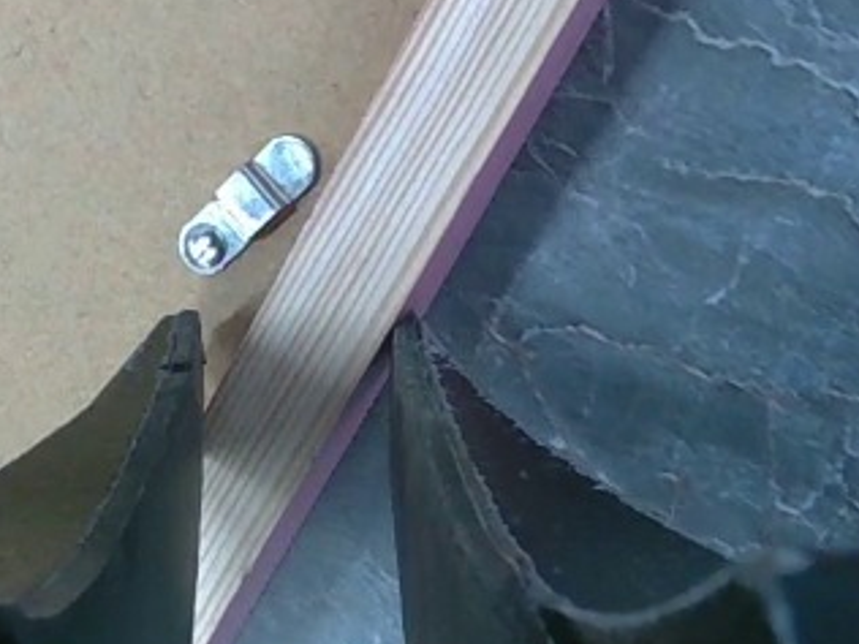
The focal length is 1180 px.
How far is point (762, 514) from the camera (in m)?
0.146
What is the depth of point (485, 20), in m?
0.142
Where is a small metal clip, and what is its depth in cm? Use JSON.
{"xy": [262, 188], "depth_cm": 15.6}
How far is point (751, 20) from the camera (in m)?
0.144
